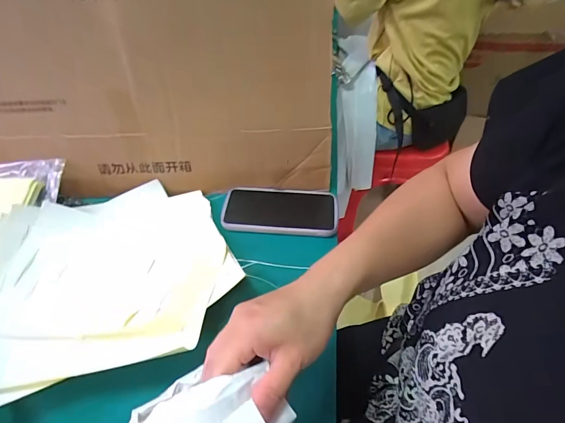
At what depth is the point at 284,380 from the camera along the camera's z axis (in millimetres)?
236

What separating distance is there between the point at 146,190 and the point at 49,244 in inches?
5.92

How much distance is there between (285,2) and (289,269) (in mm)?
321

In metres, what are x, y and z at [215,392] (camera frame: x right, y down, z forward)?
(-0.045, 0.122, 0.228)

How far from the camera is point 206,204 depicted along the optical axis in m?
0.532

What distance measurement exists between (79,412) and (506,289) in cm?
39.4

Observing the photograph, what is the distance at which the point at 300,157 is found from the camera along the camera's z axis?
1.734 ft

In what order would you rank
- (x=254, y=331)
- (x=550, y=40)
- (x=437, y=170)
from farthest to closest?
(x=550, y=40) > (x=437, y=170) > (x=254, y=331)

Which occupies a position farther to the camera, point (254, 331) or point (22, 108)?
point (22, 108)

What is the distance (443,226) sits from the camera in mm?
330

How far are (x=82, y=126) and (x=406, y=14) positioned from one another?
695 mm

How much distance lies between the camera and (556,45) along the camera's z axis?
105.4 cm

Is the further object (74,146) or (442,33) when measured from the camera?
(442,33)

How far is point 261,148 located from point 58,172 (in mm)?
321

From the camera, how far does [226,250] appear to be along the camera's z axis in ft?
1.547

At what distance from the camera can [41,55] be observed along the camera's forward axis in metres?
0.464

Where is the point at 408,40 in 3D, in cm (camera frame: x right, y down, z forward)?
(29.2, -39.7, 78.6)

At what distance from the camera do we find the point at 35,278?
0.454 metres

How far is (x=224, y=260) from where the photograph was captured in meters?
0.461

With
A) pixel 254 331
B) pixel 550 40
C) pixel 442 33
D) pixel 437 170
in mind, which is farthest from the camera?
pixel 550 40

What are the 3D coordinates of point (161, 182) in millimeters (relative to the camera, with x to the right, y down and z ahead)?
(-195, -46, 546)

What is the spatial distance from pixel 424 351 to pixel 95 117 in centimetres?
51.5

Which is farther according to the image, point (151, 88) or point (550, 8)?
point (550, 8)
